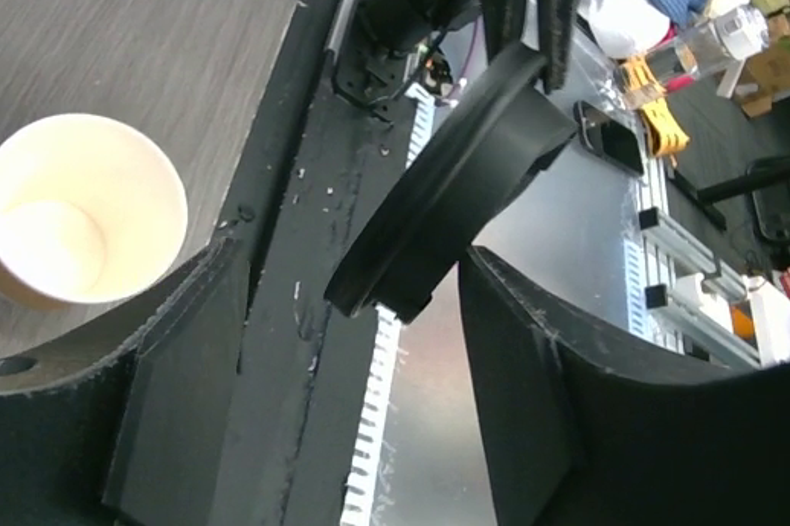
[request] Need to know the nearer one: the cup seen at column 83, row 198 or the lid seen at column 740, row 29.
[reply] the cup
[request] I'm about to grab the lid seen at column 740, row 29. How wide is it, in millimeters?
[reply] around 60 mm
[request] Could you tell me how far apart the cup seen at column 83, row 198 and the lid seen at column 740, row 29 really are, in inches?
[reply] around 30.9 in
